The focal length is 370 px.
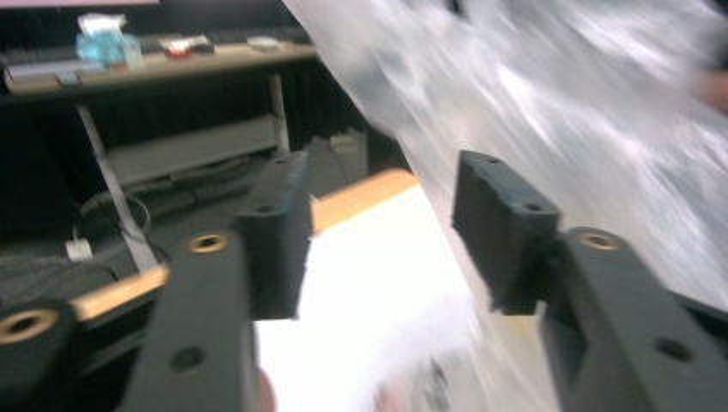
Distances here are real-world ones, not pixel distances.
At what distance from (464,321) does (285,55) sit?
1.111 m

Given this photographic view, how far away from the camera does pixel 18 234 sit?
1.457 metres

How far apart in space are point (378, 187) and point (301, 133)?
140.4 cm

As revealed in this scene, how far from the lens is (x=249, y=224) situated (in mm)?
80

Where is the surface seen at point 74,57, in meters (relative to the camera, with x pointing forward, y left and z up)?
(1.076, 0.843, 0.434)

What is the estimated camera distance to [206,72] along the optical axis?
1.021m

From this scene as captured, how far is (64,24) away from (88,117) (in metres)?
0.299

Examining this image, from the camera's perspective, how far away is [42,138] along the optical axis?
130.0 centimetres

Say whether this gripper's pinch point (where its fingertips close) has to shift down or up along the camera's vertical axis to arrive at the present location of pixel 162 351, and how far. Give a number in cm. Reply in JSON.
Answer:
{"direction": "down", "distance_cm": 2.5}

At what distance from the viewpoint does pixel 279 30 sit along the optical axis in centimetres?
152.2

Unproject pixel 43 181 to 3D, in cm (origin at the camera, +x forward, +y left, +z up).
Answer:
(136.6, 118.5, 9.4)

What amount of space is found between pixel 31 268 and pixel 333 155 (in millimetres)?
1359

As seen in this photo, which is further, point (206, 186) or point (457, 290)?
point (206, 186)

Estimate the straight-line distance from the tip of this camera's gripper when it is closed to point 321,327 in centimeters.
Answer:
28.5

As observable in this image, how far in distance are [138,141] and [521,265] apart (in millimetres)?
1661

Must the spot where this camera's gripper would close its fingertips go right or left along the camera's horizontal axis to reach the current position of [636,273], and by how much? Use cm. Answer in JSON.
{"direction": "right", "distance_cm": 4.5}

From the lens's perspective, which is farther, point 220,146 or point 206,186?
point 206,186

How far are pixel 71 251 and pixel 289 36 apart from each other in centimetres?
119.2

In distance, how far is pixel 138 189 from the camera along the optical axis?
1588 millimetres

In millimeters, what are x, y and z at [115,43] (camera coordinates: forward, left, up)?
(1045, 703, 461)

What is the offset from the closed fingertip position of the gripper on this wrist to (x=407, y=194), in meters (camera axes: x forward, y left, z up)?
(0.472, -0.063, 0.014)

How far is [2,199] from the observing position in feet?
4.420

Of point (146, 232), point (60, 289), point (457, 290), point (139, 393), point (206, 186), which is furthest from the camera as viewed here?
point (206, 186)

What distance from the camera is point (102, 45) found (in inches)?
41.03

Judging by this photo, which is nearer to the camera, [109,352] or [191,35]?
[109,352]

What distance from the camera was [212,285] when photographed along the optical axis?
6.4 centimetres

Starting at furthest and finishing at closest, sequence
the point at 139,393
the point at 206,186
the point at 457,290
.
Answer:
the point at 206,186
the point at 457,290
the point at 139,393
